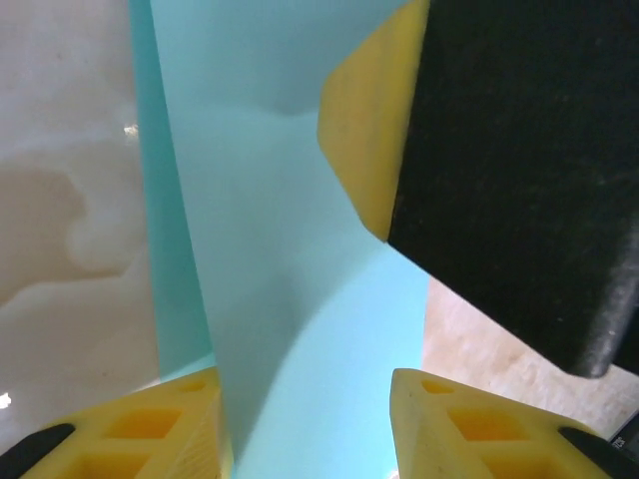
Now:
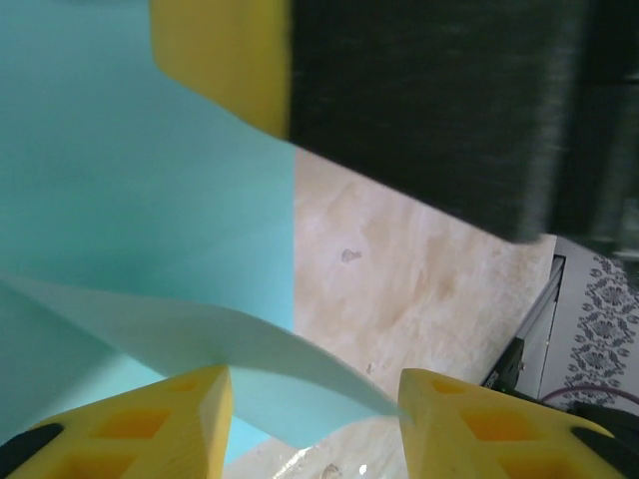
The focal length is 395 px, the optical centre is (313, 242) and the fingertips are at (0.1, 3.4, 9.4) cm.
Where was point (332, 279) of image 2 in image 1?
[453, 319]
